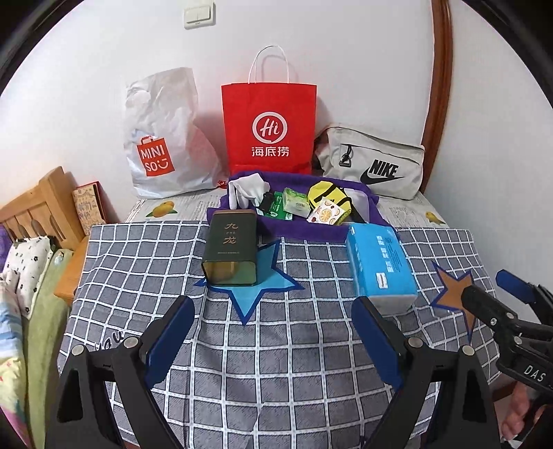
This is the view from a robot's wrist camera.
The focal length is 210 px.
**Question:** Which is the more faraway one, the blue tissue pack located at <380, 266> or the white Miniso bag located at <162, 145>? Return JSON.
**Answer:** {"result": "white Miniso bag"}

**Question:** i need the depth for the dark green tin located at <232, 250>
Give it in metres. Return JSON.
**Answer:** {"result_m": 0.301}

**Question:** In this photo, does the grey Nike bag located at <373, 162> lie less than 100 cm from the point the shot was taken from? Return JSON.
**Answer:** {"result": true}

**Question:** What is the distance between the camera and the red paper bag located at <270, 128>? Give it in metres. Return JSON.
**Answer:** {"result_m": 0.472}

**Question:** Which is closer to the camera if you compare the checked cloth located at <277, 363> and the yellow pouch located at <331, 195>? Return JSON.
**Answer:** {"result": "checked cloth"}

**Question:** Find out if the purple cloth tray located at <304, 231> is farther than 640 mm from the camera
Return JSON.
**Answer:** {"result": false}

